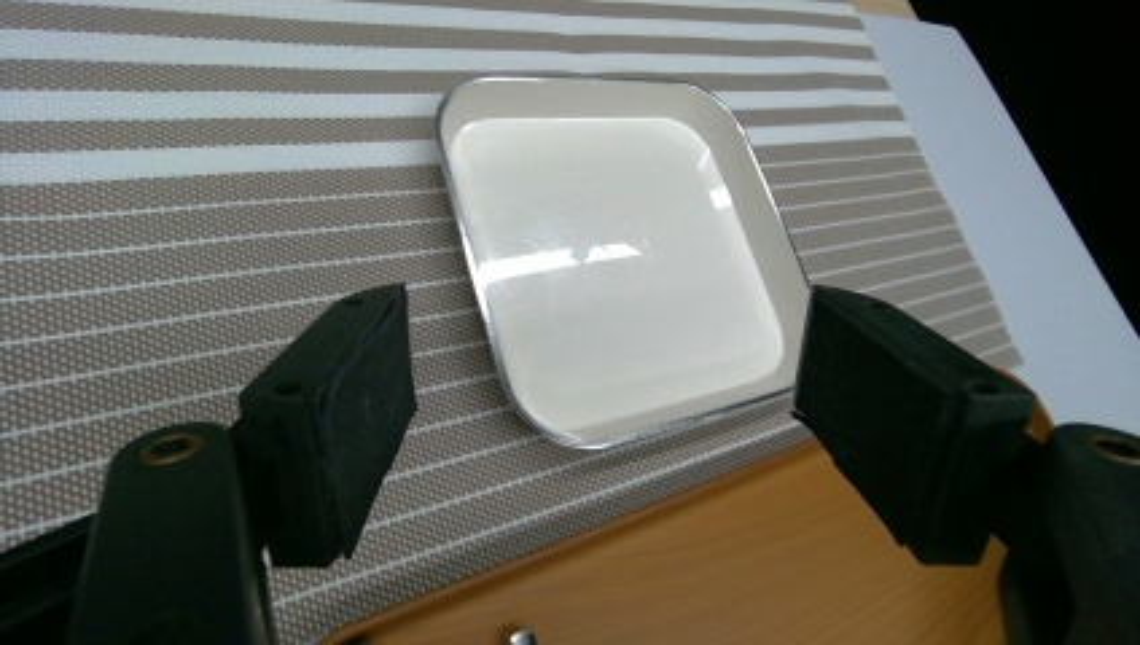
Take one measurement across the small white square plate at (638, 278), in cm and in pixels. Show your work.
Real size: about 15.2 cm
Opposite edges: (581, 78), (680, 421)
Apparent size = sqrt((680 - 581)^2 + (421 - 78)^2) = 357 px
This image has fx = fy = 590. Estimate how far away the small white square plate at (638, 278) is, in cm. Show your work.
Distance from the camera = focal length * real size / apparent size = 590 * 15.2 / 357 = 25.1 cm
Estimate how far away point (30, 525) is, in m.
0.149
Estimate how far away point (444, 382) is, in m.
0.202
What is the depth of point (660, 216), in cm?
26.3
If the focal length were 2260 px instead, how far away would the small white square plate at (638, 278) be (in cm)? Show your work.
Distance from the camera = focal length * real size / apparent size = 2260 * 15.2 / 357 = 96.2 cm
